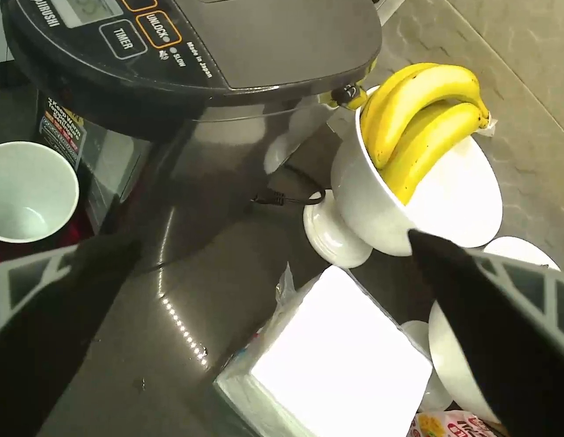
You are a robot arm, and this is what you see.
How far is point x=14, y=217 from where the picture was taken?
40.7 centimeters
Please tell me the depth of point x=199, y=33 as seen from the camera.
22.3 centimeters
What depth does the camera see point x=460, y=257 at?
9.3 centimeters
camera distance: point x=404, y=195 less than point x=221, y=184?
no
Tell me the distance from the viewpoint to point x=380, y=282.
61.4 centimeters
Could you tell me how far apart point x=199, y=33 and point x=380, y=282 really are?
47.2 centimeters
